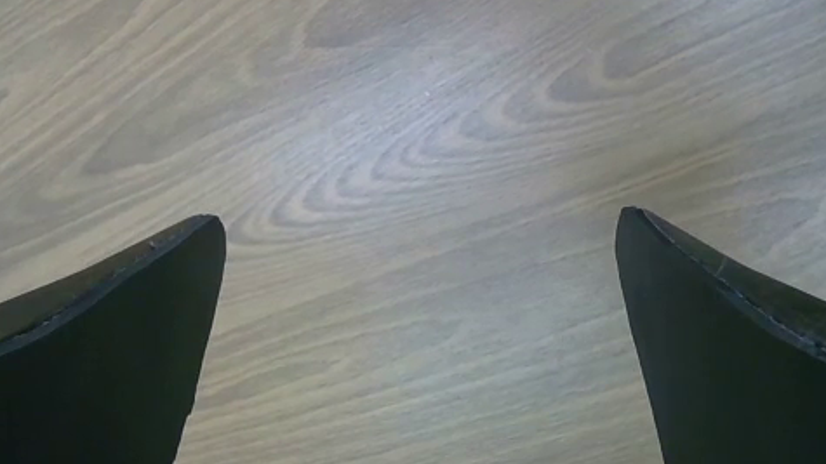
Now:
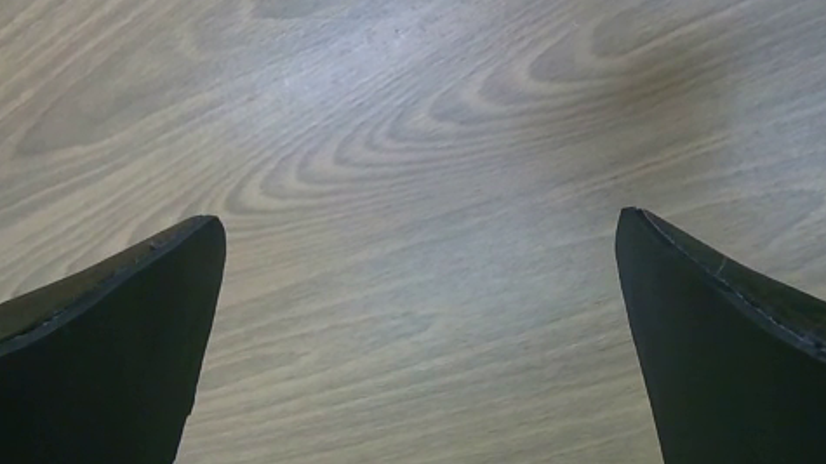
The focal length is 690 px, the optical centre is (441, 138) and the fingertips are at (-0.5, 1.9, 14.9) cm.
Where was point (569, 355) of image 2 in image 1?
[585, 360]
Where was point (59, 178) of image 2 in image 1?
[121, 194]
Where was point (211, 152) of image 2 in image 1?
[260, 168]
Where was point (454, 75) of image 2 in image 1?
[481, 96]
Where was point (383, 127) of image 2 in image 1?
[416, 144]
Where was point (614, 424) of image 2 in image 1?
[629, 430]
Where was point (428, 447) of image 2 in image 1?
[450, 455]
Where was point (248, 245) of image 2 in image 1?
[288, 256]
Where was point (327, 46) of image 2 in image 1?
[369, 71]
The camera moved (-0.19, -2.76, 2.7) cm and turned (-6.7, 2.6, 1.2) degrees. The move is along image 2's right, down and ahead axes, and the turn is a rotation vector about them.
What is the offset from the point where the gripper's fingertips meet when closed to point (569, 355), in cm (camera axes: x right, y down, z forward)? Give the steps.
In image 1: (585, 360)
Lens distortion: small
With the camera's turn undone = (585, 360) rotated by (6.7, -2.6, -1.2) degrees = (552, 270)
Parallax in y = 270 - 355 = -85 px
Pixels from centre = 270 - 138 = 132 px
Depth = (focal length * move down - pixels from centre * move ahead) / parallax = (690 * (-2.76) - 132 * 2.7) / (-85) = (-1904.4 - 356.4) / (-85) = -2260.8 / (-85) = 26.6 cm
Right of the camera = (x - centre x) * depth / focal length = (569 - 441) * 26.6 / 690 = 4.9 cm
Down from the camera = (y - centre y) * depth / focal length = (355 - 138) * 26.6 / 690 = 8.4 cm
From the fingertips = (right, down, depth) - fingertips = (4.9, 8.4, 26.6) - (-0.5, 1.9, 14.9) = (5.4, 6.5, 11.7) cm
Would closing now pinch that exact spot? no
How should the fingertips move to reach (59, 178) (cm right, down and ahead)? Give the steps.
In image 1: (121, 194)
Lens distortion: small
With the camera's turn undone = (121, 194) rotated by (6.7, -2.6, -1.2) degrees = (84, 121)
Parallax in y = 121 - 178 = -57 px
Pixels from centre = 121 - 138 = -17 px
Depth = (focal length * move down - pixels from centre * move ahead) / parallax = (690 * (-2.76) - (-17) * 2.7) / (-57) = (-1904.4 - (-45.9)) / (-57) = -1858.5 / (-57) = 32.6 cm
Right of the camera ~ -18.3 cm
Down from the camera ~ 1.9 cm
From the fingertips = (right, down, depth) - fingertips = (-18.3, 1.9, 32.6) - (-0.5, 1.9, 14.9) = (-17.8, 0.0, 17.7) cm
Would closing now pinch that exact spot? no
